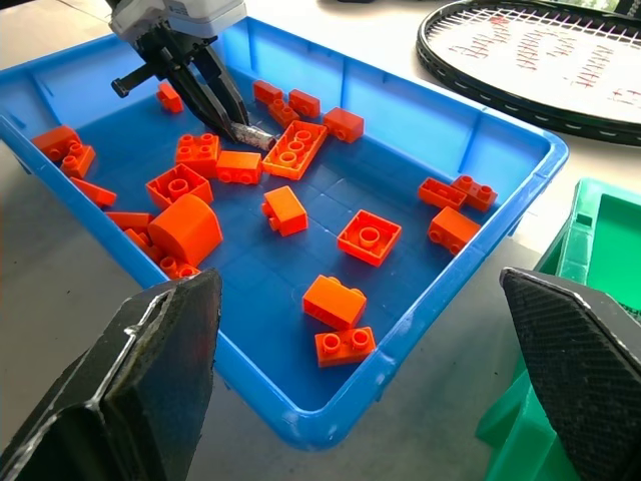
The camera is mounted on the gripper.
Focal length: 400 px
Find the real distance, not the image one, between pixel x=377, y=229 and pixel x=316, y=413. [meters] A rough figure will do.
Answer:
0.14 meters.
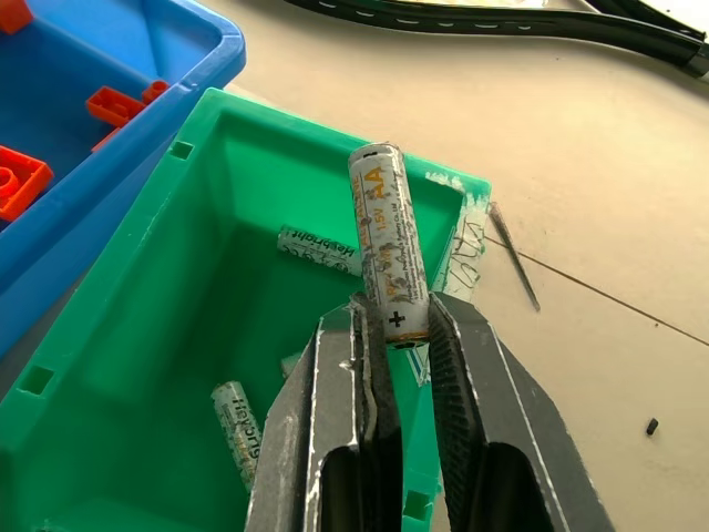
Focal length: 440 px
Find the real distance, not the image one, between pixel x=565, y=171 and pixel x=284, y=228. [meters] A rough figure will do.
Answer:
0.19 meters.
